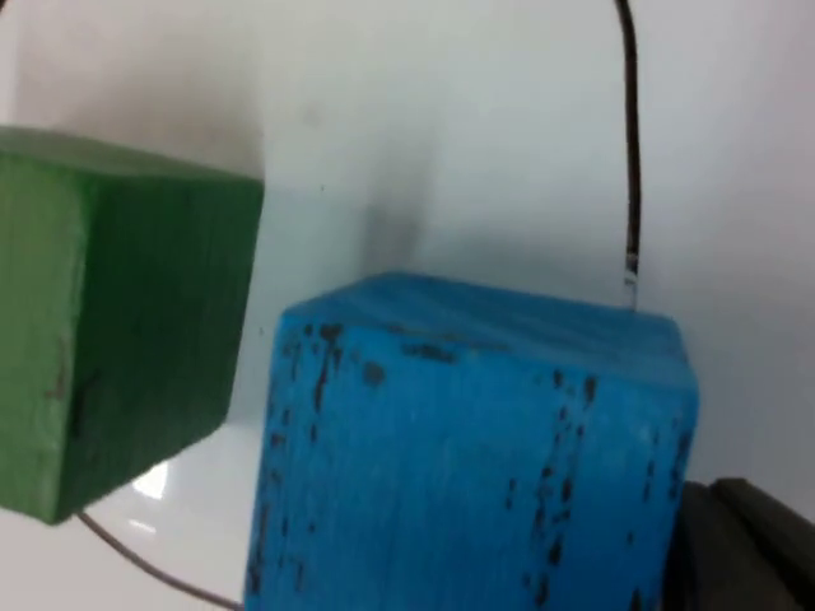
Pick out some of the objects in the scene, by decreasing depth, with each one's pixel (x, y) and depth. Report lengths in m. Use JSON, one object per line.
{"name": "green wooden block", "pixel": [125, 275], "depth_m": 0.114}
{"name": "blue wooden block", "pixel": [434, 444], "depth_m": 0.095}

